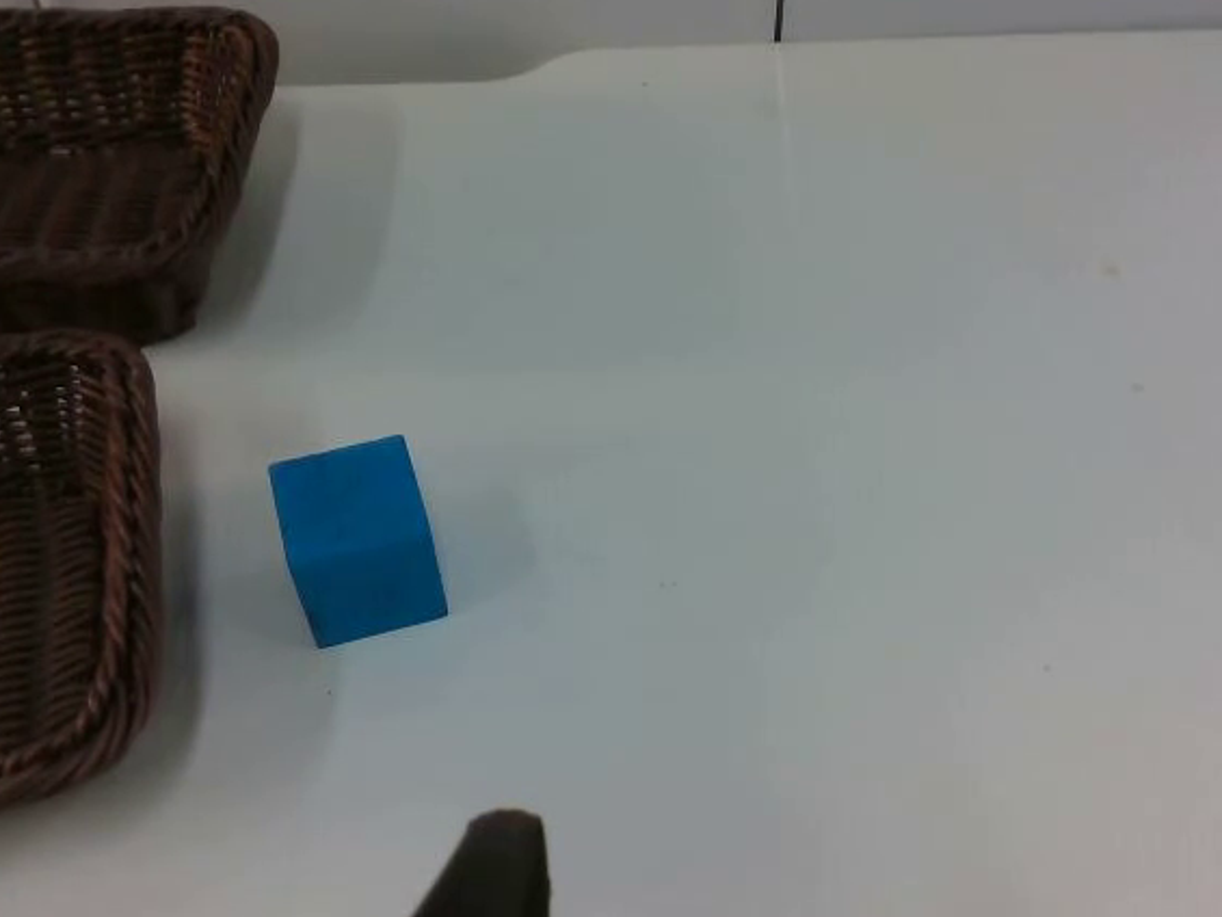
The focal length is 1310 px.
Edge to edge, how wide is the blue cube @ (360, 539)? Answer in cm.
4.8
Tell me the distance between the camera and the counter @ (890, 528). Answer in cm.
50.1
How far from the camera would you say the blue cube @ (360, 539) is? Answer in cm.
44.2
